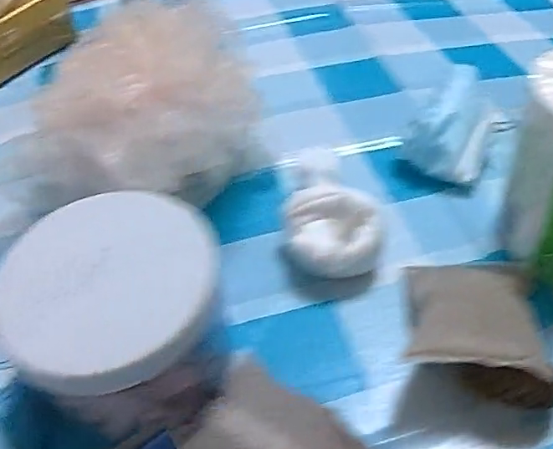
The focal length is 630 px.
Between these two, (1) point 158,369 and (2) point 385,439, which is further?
(2) point 385,439

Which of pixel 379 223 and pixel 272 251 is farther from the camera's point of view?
pixel 272 251

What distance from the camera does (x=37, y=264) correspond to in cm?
25.3

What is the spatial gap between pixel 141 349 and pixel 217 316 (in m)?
0.040

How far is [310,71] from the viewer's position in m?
0.485

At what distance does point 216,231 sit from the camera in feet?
1.184

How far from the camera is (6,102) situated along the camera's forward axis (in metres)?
0.498

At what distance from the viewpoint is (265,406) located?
25.6 cm

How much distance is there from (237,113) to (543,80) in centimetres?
16.2

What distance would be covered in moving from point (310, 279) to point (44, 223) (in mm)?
140

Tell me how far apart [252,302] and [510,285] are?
0.131m

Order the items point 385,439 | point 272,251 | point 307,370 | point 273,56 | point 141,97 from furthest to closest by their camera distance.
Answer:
point 273,56
point 272,251
point 141,97
point 307,370
point 385,439

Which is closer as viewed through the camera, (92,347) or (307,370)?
(92,347)

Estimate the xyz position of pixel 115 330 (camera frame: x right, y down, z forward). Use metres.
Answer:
(-0.061, 0.038, 0.225)

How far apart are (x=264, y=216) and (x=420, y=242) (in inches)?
3.61

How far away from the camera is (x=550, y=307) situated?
300mm

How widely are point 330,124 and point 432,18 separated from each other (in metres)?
0.199

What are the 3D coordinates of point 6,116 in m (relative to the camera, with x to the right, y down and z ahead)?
(-0.227, -0.093, 0.483)

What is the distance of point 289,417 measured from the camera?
253 millimetres

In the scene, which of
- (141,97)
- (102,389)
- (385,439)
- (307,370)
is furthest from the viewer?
(141,97)

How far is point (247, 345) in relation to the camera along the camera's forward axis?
0.987 ft

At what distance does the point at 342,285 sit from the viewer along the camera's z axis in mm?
323

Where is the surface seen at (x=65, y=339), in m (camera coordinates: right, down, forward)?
(-0.081, 0.041, 0.224)
